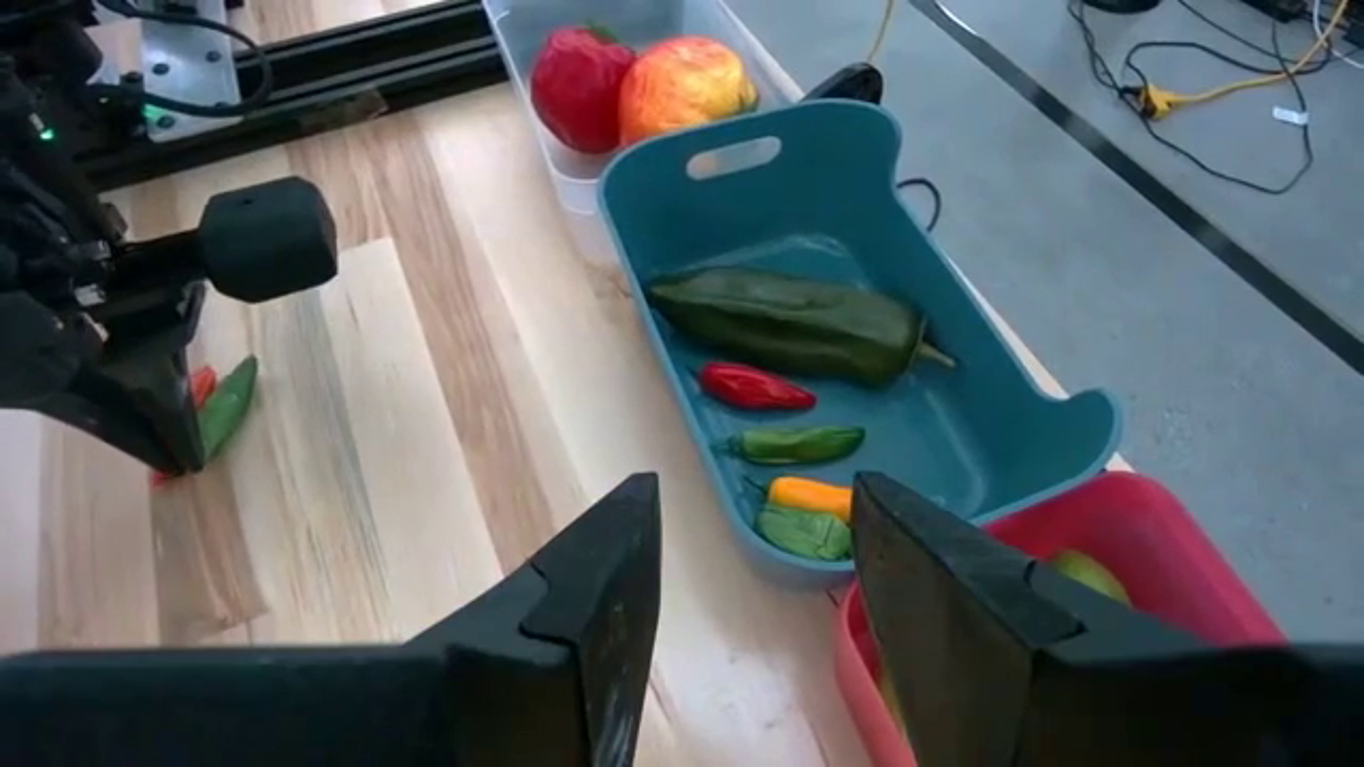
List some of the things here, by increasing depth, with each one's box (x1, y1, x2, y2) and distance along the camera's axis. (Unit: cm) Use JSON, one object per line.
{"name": "red plastic bin", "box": [835, 473, 1285, 767], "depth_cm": 24.7}
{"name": "green chili pepper", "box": [757, 503, 852, 560], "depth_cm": 26.9}
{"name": "orange pepper", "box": [765, 477, 852, 524], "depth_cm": 28.3}
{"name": "green chili pepper", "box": [727, 426, 865, 464], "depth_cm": 30.7}
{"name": "green habanero pepper", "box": [646, 266, 955, 386], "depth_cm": 31.5}
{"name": "red chili pepper", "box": [699, 362, 816, 411], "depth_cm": 32.1}
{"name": "teal plastic bin", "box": [601, 100, 1121, 588], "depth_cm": 35.3}

